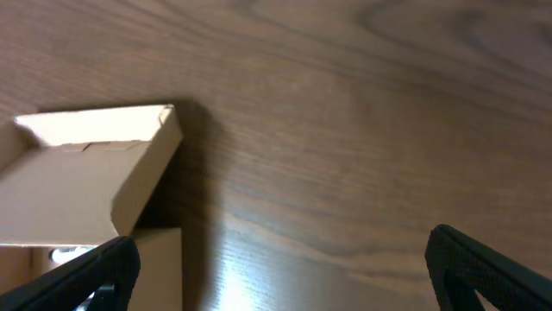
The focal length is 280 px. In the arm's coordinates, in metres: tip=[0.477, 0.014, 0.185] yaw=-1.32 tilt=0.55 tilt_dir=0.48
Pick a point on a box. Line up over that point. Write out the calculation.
Box: pixel (84, 158)
Going straight down, the gripper lands at: (299, 208)
Offset right in the image ≈ -0.230 m
Offset up in the image ≈ 0.050 m
Image right, in the arm's axes = (cos(yaw), sin(yaw)) = (cos(-1.32), sin(-1.32)) = (0.248, -0.969)
Image up, in the arm's axes = (-sin(yaw), cos(yaw)) = (0.969, 0.248)
Move = offset right × image right + offset up × image up = -0.230 × (0.248, -0.969) + 0.050 × (0.969, 0.248) = (-0.009, 0.235) m
Goal = tip + move = (0.477, 0.014) + (-0.009, 0.235) = (0.468, 0.249) m
Distance to move = √((-0.009)² + 0.235²) = 0.235 m
Lined up before the move (within 0.02 m)? 0.235 ≥ 0.02, so no
